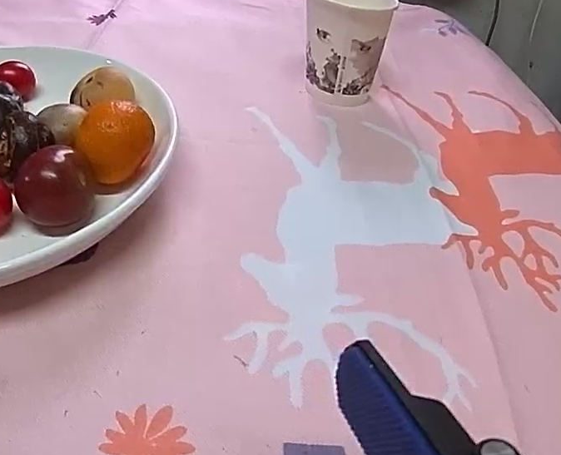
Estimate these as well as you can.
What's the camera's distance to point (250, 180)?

30.0 centimetres.

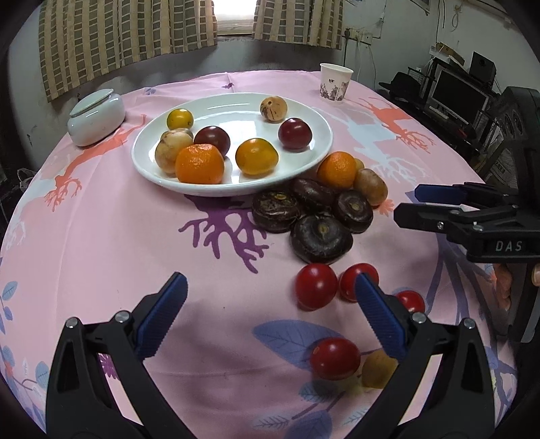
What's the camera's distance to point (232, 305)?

13.6 centimetres.

